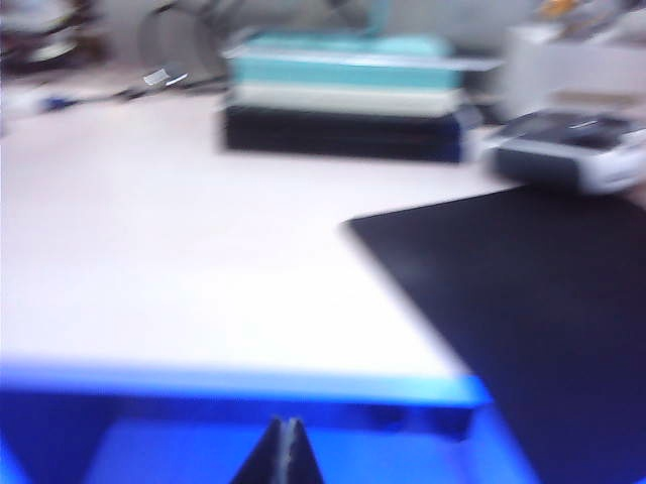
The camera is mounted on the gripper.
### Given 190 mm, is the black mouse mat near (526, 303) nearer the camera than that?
Nope.

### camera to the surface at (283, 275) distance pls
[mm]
342 mm.

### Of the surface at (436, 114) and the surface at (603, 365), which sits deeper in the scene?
The surface at (436, 114).

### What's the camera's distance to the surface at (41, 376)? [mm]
277 mm.

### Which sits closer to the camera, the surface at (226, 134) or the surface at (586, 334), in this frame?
The surface at (586, 334).

